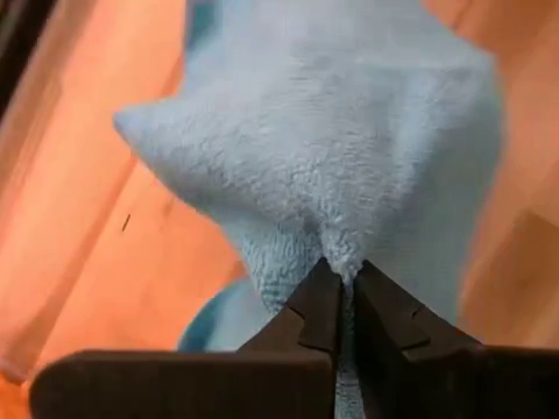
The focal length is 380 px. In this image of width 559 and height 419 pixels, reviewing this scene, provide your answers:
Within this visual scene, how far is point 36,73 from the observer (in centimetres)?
25.4

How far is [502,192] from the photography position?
20.8 centimetres

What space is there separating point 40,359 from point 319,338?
284mm

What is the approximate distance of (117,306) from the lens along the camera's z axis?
258 millimetres

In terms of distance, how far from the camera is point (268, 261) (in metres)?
0.11

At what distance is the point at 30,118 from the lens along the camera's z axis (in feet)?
0.85

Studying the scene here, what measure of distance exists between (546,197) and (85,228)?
0.939 ft

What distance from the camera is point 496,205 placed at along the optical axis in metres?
0.21

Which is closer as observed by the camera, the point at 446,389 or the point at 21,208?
the point at 446,389

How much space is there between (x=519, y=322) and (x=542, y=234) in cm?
5.4

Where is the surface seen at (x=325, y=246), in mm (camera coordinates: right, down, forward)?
(12, 10, 99)

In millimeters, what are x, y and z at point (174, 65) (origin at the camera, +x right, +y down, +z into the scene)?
(-64, -88, 238)

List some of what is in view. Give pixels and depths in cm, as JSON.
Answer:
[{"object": "turquoise towel", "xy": [335, 247], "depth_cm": 9.5}]

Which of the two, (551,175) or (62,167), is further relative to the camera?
(62,167)

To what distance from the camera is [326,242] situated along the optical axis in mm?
99

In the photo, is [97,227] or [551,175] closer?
[551,175]

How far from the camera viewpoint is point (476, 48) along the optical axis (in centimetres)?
20.4

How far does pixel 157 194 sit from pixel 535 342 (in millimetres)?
249
